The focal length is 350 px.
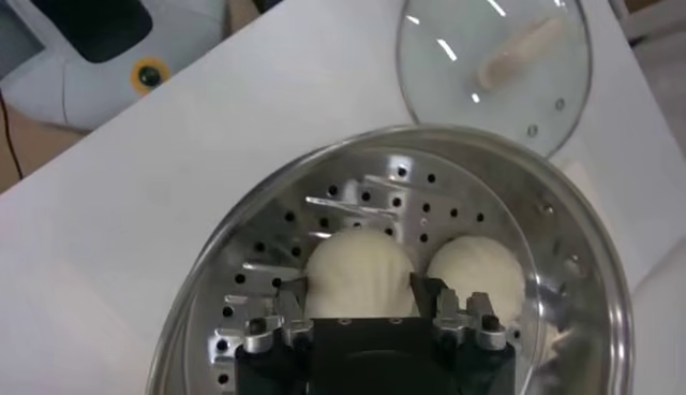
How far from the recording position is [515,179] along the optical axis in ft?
0.803

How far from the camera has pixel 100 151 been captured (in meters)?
0.342

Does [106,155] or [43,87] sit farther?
[43,87]

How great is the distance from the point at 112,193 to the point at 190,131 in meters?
0.097

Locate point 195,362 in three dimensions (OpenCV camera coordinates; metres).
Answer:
(-0.097, 0.102, 0.227)

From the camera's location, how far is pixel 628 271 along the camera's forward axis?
0.525 metres

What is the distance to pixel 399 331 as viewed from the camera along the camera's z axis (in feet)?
0.516

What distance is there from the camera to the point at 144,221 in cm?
35.5

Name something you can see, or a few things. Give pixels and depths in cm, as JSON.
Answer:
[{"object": "perforated tray", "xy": [269, 230], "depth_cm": 23.6}]

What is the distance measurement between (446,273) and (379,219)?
0.060 m

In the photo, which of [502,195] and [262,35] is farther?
[262,35]

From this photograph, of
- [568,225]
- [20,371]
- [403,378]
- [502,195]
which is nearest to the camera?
[403,378]

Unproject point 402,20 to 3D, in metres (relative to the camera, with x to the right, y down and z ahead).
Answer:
(0.067, -0.216, 0.415)

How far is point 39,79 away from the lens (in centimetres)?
76.6

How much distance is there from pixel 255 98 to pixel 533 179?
28.3cm

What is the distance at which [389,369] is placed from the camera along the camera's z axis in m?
0.132

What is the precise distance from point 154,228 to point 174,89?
0.467ft

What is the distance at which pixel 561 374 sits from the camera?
26.6 cm
